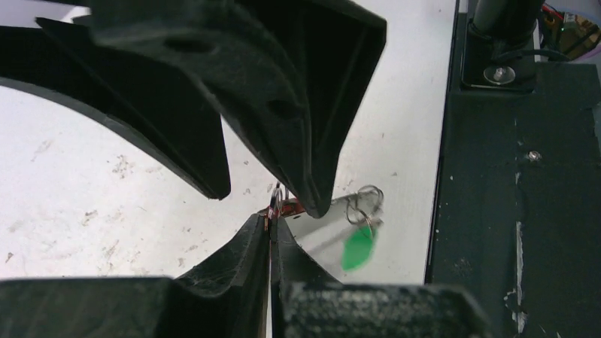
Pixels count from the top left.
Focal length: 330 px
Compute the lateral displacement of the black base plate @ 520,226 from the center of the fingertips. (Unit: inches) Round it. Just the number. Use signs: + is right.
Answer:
8
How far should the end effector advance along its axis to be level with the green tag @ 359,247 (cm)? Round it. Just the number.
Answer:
6
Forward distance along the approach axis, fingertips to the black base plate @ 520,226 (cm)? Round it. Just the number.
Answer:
7
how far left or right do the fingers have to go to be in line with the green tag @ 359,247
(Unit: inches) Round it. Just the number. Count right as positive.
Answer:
3
